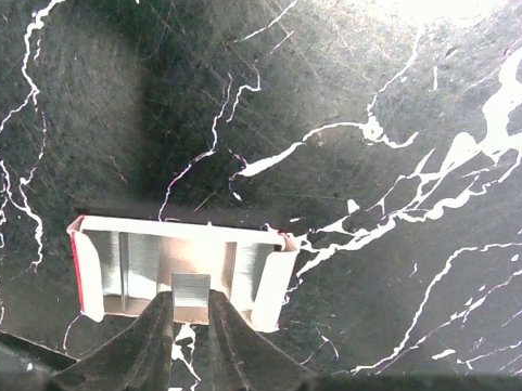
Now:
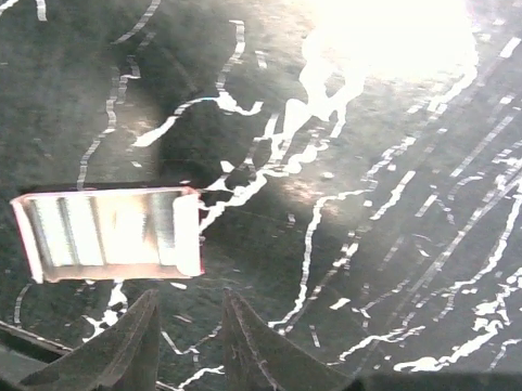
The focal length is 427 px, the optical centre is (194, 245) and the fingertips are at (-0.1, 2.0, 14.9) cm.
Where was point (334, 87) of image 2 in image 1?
[521, 120]
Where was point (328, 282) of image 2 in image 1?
[437, 333]
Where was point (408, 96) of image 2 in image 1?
out of view
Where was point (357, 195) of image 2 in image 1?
[503, 248]
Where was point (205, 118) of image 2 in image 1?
[340, 148]
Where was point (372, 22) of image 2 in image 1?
out of view
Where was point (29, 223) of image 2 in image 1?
[89, 253]
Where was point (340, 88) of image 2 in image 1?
out of view
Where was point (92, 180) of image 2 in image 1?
[175, 210]
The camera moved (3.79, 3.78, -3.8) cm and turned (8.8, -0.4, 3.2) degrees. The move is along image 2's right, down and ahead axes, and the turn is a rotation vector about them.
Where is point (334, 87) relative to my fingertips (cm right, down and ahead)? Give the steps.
In image 1: (521, 120)
Lens distortion: small
With the camera's turn undone = (521, 120) rotated by (-8.8, 0.4, -3.2) degrees = (509, 171)
Parallax in x = 509 - 334 = 175 px
Pixels from centre = 509 - 194 = 315 px
Depth = (focal length · move right - pixels from centre · move ahead) / parallax = (427 · 3.79 - 315 · (-3.8)) / 175 = (1618.33 - (-1197)) / 175 = 2815.33 / 175 = 16.1 cm
Right of the camera = (x - centre x) · depth / focal length = (334 - 194) · 16.1 / 427 = 5.3 cm
Down from the camera = (y - centre y) · depth / focal length = (87 - 245) · 16.1 / 427 = -6.0 cm
Offset = (right, down, depth) - fingertips = (5.3, -6.0, 16.1) - (-0.1, 2.0, 14.9) = (5.4, -8.0, 1.2) cm
Would the fingertips close on that exact spot? no
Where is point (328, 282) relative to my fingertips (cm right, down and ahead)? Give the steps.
In image 1: (437, 333)
Lens distortion: small
With the camera's turn undone = (437, 333) rotated by (-8.8, 0.4, -3.2) degrees = (458, 390)
Parallax in x = 458 - 328 = 130 px
Pixels from centre = 458 - 194 = 264 px
Depth = (focal length · move right - pixels from centre · move ahead) / parallax = (427 · 3.79 - 264 · (-3.8)) / 130 = (1618.33 - (-1003.2)) / 130 = 2621.53 / 130 = 20.2 cm
Right of the camera = (x - centre x) · depth / focal length = (328 - 194) · 20.2 / 427 = 6.3 cm
Down from the camera = (y - centre y) · depth / focal length = (282 - 245) · 20.2 / 427 = 1.8 cm
Offset = (right, down, depth) - fingertips = (6.3, 1.8, 20.2) - (-0.1, 2.0, 14.9) = (6.4, -0.2, 5.3) cm
Would the fingertips close on that exact spot? no
